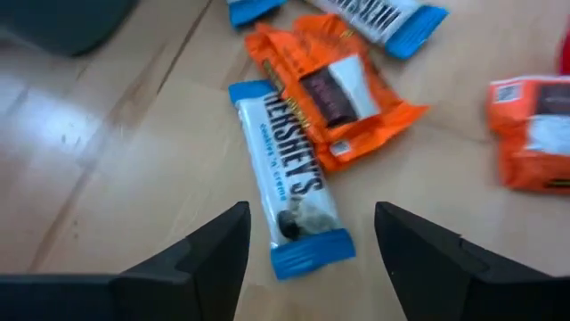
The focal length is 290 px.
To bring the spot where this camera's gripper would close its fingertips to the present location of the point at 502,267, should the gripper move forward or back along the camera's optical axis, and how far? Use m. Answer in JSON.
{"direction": "back", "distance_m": 0.050}

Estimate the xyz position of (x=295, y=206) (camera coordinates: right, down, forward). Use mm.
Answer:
(3, 18, 121)

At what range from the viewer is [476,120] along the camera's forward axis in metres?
0.130

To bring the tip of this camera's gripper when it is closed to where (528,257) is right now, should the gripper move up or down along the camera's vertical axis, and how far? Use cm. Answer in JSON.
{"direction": "down", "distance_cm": 1.7}

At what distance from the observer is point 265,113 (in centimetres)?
13.6

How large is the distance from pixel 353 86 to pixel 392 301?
0.090 meters

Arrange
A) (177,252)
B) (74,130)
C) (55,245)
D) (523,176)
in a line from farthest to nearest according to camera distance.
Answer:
(74,130), (55,245), (523,176), (177,252)

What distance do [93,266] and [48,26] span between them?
12.4cm

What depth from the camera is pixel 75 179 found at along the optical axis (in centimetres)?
14.8

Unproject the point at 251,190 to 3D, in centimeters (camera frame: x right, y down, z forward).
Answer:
(-1.7, 1.3, 13.4)

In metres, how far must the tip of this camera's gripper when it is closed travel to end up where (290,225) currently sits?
0.014

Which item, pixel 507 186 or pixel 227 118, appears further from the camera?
pixel 227 118

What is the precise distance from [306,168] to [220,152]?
0.046 m

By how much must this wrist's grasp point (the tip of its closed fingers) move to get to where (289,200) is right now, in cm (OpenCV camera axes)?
(-0.9, -0.4, 1.2)

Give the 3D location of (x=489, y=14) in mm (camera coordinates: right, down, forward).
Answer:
(105, -77, 148)

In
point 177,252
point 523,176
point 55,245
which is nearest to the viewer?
point 177,252

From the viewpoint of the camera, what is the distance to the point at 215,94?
15.3 cm

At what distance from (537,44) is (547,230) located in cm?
9.0

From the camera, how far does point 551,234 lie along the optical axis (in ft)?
0.367

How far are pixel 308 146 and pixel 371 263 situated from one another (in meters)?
0.055

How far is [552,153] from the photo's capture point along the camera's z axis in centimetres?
10.8

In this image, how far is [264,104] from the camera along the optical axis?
138mm

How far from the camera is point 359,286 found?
11.5cm

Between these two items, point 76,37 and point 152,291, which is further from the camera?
point 76,37

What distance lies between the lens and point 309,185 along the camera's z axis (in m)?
0.122

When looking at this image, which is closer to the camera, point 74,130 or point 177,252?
point 177,252
